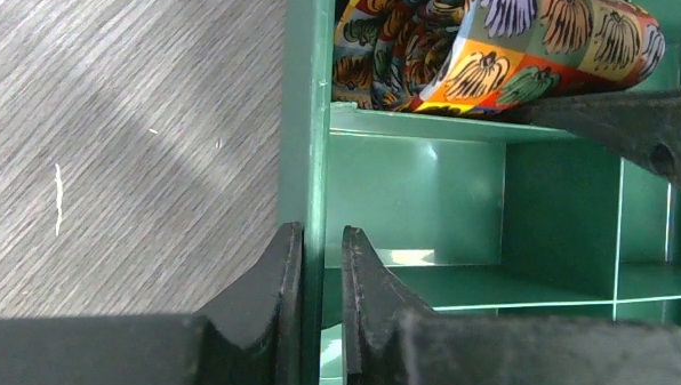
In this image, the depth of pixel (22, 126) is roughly 17 cm.
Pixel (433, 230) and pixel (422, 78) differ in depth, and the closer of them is pixel (422, 78).
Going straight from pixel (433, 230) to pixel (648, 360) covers 19 cm.
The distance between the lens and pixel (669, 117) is 10 cm.
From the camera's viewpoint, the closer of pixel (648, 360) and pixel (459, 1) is pixel (648, 360).
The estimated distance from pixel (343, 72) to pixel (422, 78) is 3 cm.
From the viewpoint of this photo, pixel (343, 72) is 18 cm away.
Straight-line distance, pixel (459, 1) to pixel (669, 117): 7 cm.
